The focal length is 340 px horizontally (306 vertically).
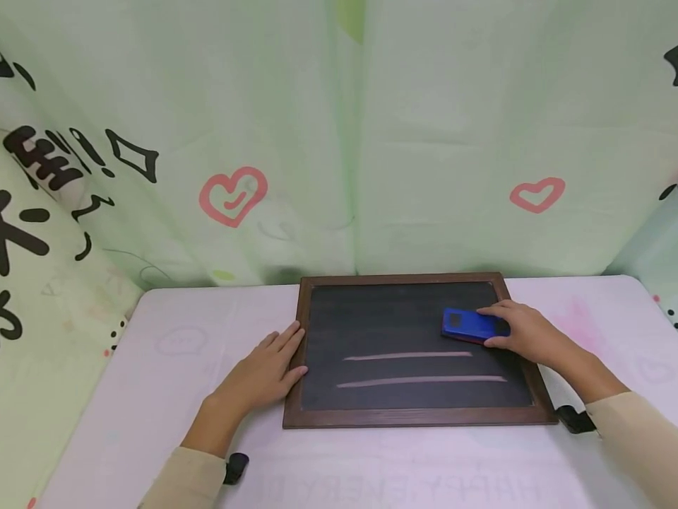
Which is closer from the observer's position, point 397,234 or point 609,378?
point 609,378

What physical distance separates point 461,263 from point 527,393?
0.910ft

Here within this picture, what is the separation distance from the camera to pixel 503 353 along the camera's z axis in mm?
553

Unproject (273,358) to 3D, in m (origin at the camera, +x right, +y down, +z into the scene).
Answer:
(-0.101, 0.177, 0.535)

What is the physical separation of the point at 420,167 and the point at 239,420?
46.5 cm

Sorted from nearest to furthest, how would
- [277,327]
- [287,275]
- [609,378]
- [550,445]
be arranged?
[609,378]
[550,445]
[277,327]
[287,275]

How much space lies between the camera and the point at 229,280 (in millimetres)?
716

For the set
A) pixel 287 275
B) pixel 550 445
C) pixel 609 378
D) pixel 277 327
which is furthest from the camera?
pixel 287 275

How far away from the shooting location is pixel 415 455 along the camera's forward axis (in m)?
0.482

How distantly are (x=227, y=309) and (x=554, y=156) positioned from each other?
0.626 metres

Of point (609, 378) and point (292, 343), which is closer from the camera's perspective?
point (609, 378)

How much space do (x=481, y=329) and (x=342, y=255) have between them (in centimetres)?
28.9

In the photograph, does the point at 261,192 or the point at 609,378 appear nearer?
the point at 609,378

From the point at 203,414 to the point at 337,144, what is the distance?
17.21 inches

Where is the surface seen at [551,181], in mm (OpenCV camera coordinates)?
(336, -129, 532)

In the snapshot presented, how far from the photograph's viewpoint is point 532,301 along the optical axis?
64.9 cm

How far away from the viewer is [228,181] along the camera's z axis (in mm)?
539

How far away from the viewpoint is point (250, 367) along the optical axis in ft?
1.689

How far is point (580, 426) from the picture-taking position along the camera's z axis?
429 mm

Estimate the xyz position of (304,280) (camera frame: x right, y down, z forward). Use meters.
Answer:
(-0.069, 0.057, 0.693)

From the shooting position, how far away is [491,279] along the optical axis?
2.146ft

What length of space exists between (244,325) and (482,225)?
48.1 centimetres

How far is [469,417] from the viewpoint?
19.67 inches
